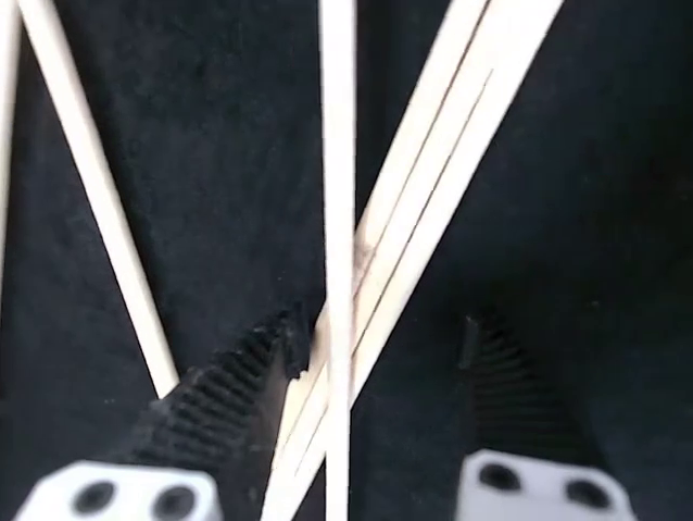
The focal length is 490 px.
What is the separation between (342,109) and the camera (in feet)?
0.33

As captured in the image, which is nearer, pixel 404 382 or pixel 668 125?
pixel 668 125

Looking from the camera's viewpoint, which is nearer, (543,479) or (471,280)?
(543,479)

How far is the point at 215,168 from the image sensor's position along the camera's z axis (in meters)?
0.11

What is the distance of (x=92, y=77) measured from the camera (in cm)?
10.1

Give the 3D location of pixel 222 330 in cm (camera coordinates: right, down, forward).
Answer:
(-3.1, 1.7, 12.4)

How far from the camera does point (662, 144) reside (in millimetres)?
105

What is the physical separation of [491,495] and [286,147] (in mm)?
76

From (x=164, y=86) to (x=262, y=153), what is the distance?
24mm

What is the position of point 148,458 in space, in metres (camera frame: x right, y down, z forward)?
(-0.033, 0.032, 0.081)

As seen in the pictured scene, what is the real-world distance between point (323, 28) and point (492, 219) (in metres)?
0.05

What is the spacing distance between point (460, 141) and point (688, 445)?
0.11 meters

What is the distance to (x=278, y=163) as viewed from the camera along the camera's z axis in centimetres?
10.8

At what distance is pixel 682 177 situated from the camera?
10.8cm

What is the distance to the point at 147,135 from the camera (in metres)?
0.11

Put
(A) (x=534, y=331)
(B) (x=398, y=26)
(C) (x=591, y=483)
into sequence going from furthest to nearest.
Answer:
(A) (x=534, y=331), (B) (x=398, y=26), (C) (x=591, y=483)

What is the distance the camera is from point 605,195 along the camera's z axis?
0.11 meters

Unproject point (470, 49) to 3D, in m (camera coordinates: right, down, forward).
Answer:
(0.024, -0.041, 0.097)

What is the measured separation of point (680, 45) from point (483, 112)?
0.04 m

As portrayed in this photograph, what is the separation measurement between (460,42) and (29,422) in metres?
0.15

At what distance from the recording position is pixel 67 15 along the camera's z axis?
0.318ft

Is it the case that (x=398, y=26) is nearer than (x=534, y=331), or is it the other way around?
(x=398, y=26)

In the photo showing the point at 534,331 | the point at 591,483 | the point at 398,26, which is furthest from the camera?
the point at 534,331
